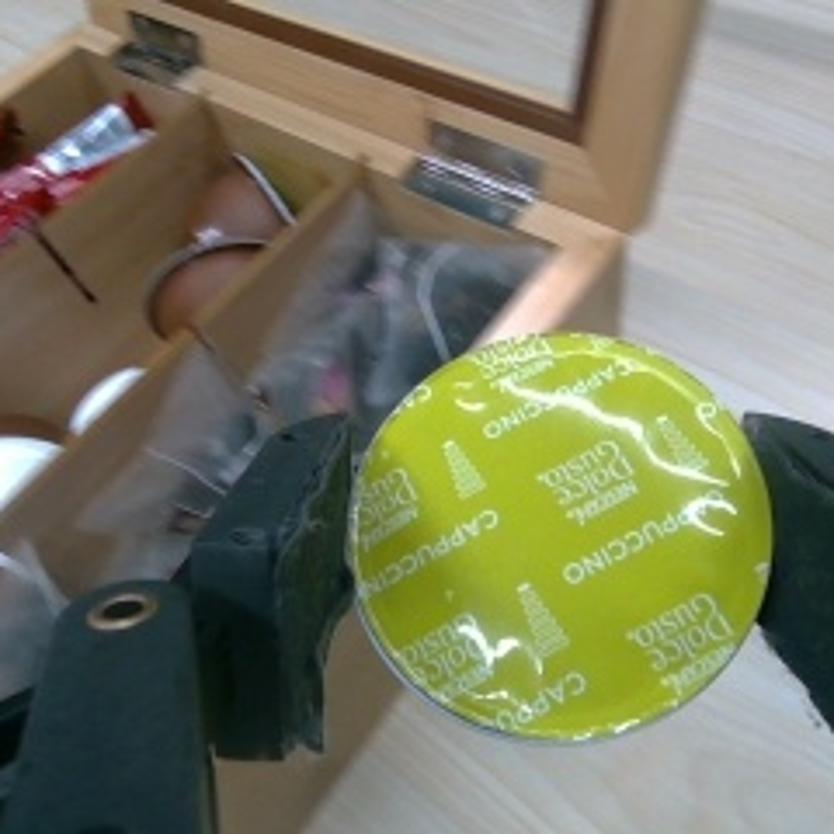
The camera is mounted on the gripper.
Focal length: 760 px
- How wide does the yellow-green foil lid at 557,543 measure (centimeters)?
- 5 cm
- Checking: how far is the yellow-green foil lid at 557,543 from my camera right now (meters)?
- 0.09 m
